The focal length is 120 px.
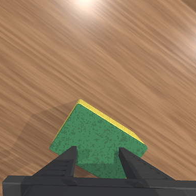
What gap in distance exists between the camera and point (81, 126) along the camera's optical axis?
13.0 cm

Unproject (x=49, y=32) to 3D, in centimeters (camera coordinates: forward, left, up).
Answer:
(15.0, 6.1, 8.1)

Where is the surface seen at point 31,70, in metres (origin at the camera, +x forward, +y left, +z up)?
(0.154, 0.086, 0.035)

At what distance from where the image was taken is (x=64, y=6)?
0.148 metres

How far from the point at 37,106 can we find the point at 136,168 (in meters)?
0.136

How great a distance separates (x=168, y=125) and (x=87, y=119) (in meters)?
0.123

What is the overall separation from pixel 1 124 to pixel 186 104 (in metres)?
0.254

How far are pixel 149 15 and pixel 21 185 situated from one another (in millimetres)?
205

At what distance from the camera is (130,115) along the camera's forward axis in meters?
0.176

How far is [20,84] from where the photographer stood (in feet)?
0.508

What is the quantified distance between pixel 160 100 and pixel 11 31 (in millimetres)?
212

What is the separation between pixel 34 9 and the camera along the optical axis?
5.70 inches

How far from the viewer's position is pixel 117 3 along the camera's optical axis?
15.4 centimetres

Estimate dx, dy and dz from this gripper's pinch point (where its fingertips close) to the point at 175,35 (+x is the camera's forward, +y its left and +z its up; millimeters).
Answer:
(51, -98, 129)

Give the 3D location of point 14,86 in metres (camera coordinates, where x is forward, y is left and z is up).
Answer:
(0.154, 0.110, 0.015)

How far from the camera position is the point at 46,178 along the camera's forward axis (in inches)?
2.56

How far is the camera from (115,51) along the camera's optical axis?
0.530 ft

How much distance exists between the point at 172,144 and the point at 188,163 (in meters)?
0.040

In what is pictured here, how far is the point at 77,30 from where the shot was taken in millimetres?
153
